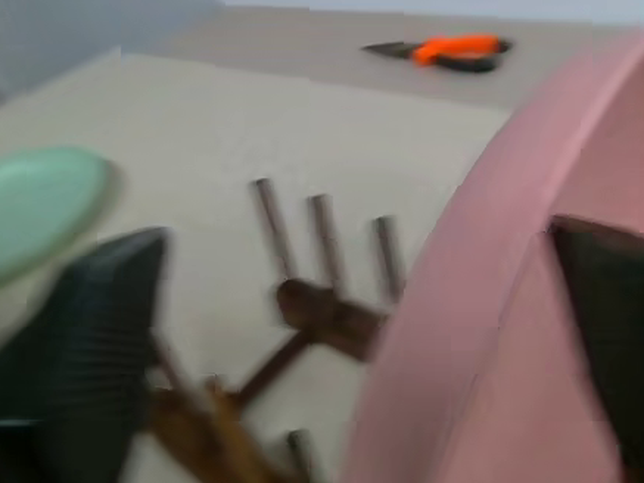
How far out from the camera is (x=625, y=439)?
0.084 metres

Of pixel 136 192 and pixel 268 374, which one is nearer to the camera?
pixel 268 374

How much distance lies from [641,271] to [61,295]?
0.249 ft

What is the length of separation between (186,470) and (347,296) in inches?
5.20

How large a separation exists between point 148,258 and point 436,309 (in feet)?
0.149

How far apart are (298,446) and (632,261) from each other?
20.5 centimetres

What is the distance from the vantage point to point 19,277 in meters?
0.435

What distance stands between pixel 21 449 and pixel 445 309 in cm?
5.8

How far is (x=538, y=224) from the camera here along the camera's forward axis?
0.085 m

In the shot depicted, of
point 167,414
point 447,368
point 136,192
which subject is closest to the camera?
point 447,368

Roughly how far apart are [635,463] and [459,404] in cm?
2.5

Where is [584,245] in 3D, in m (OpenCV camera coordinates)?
(0.039, 0.000, 0.089)

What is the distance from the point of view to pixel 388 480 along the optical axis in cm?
8.8

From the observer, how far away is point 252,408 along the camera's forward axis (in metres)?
0.302

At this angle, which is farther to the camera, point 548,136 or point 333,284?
point 333,284

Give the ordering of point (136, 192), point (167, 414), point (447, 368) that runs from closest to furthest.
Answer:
point (447, 368), point (167, 414), point (136, 192)

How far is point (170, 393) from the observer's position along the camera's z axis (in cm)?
28.5

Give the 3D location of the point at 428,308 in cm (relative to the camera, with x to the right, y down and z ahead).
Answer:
(1.6, 1.0, 9.0)

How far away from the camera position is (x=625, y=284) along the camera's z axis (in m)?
0.081

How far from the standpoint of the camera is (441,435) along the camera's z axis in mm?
85

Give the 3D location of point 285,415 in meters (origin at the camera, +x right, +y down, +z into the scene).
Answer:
(-0.019, 0.087, 0.297)

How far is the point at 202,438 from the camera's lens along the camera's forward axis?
10.63 inches
